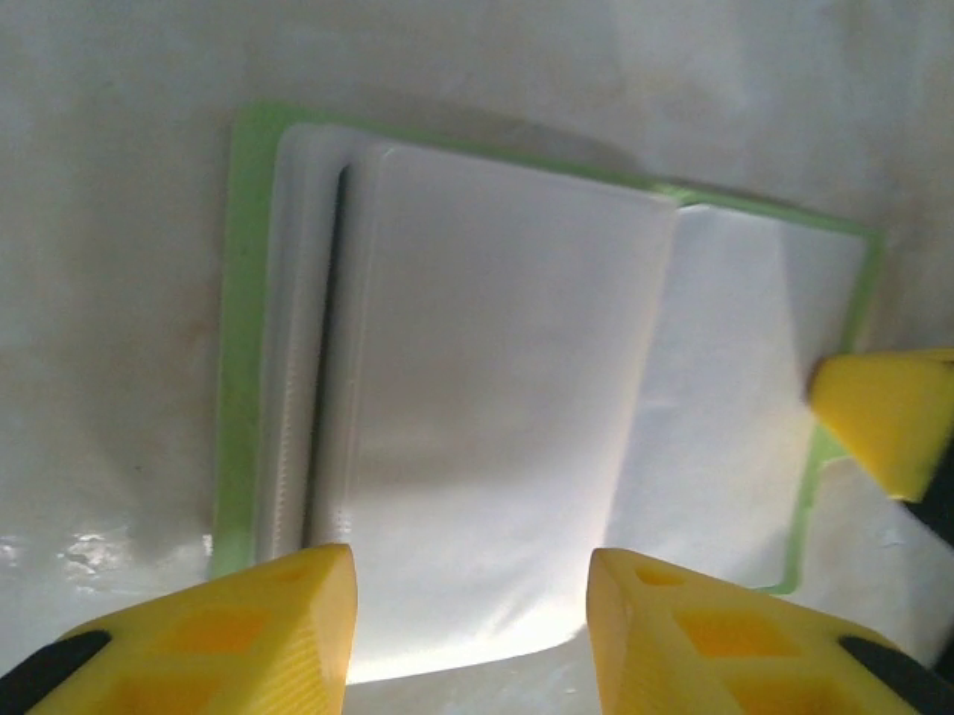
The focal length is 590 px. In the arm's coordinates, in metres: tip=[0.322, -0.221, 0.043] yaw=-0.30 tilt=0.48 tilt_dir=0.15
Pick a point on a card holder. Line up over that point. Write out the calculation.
Card holder: at (492, 404)
Going straight down, the gripper lands at: (436, 530)
Error right in the picture ≈ 0.012 m
Error up in the picture ≈ 0.023 m
Picture right, in the arm's axes = (cos(yaw), sin(yaw)) = (cos(-0.30), sin(-0.30)) = (0.955, -0.296)
Picture up, in the arm's axes = (-sin(yaw), cos(yaw)) = (0.296, 0.955)
Move = error right × picture right + error up × picture up = 0.012 × (0.955, -0.296) + 0.023 × (0.296, 0.955) = (0.018, 0.018) m
Goal = tip + move = (0.322, -0.221) + (0.018, 0.018) = (0.340, -0.203) m
Distance to move = √(0.018² + 0.018²) = 0.025 m
Lined up before the move (within 0.02 m)? 0.025 ≥ 0.02, so no
